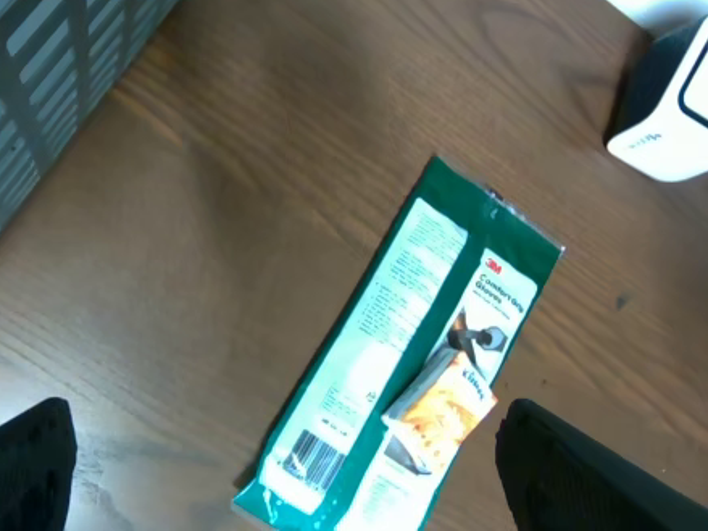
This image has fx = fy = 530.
Scanning this photo from bottom to top, which of the barcode or the package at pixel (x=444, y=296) do you reach last? The package
Were the photo printed and hung upside down on a wall, which of the package or the barcode would be seen nearer the floor? The package
Would 'it's to the left of the barcode' be a correct hint for locating the package in this photo? No
In a swap of the barcode and the package, is the package's trip across the image toward the left or right? Left
